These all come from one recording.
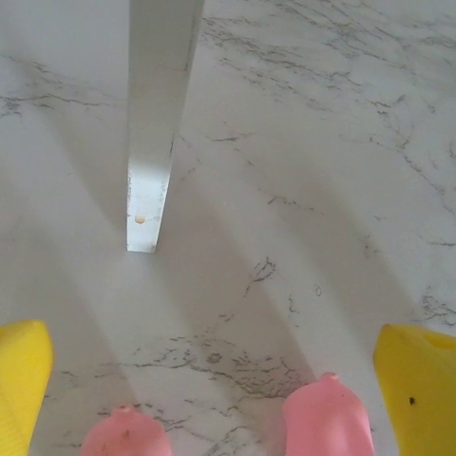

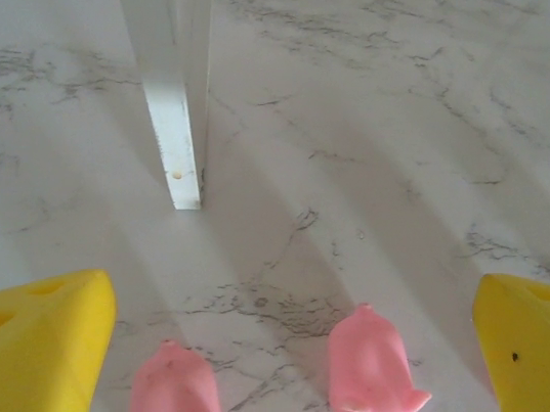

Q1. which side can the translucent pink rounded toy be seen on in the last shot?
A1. Left

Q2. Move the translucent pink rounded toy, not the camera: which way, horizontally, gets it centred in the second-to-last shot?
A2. Left

